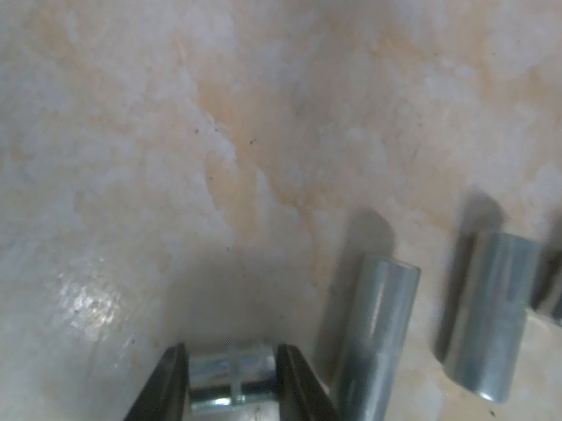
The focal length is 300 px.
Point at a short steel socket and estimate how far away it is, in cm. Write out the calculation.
Location: (230, 381)
Endpoints: (188, 383), (275, 371)
Size in pixels = sqrt((275 - 188)**2 + (383 - 371)**2) = 88 px
Real size ~ 2.6 cm
Depth = focal length * real size / size in pixels = 300 * 2.6 / 88 = 8.9 cm
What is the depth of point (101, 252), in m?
0.095
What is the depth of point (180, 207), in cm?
9.7
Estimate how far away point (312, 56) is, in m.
0.100
